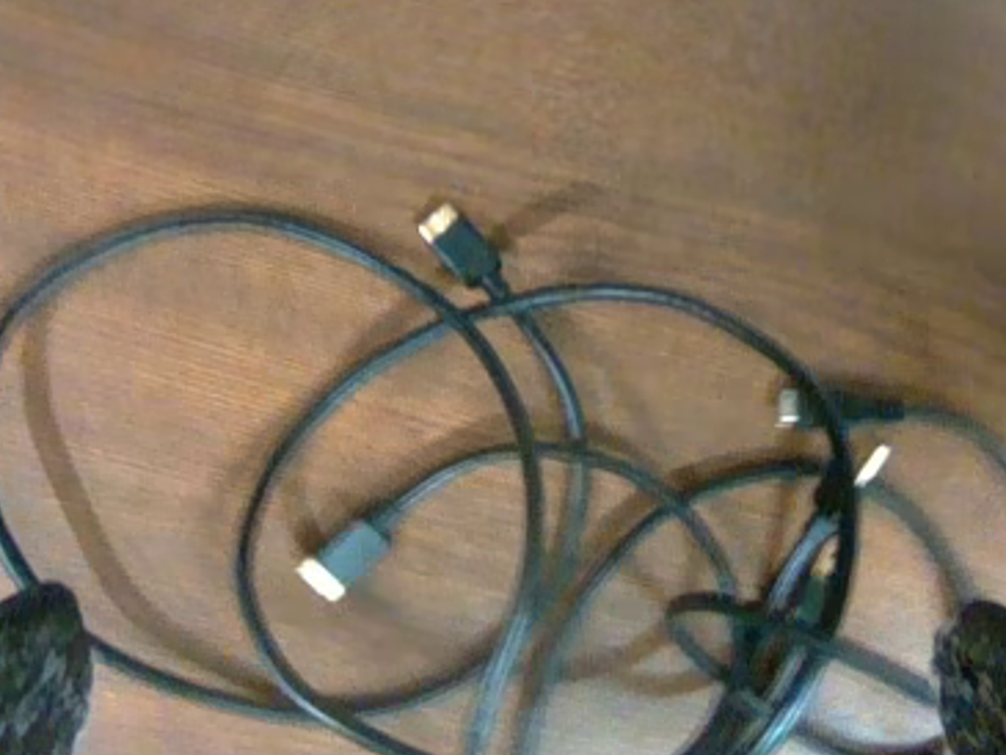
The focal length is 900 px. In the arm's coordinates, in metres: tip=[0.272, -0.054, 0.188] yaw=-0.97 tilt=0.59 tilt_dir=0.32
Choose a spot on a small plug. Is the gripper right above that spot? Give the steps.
Small plug: pixel (351, 555)
Where the gripper would land: (417, 493)
Gap right in the image ≈ -0.021 m
Gap up in the image ≈ -0.020 m
Image right, in the arm's axes = (cos(yaw), sin(yaw)) = (cos(-0.97), sin(-0.97)) = (0.565, -0.825)
Image up, in the arm's axes = (-sin(yaw), cos(yaw)) = (0.825, 0.565)
Move = gap right × image right + gap up × image up = -0.021 × (0.565, -0.825) + (-0.020) × (0.825, 0.565) = (-0.028, 0.006) m
New position = tip + move = (0.272, -0.054) + (-0.028, 0.006) = (0.244, -0.048) m
Distance to move = √((-0.028)² + 0.006²) = 0.029 m
Lined up (within 0.02 m)? 0.029 ≥ 0.02, so no
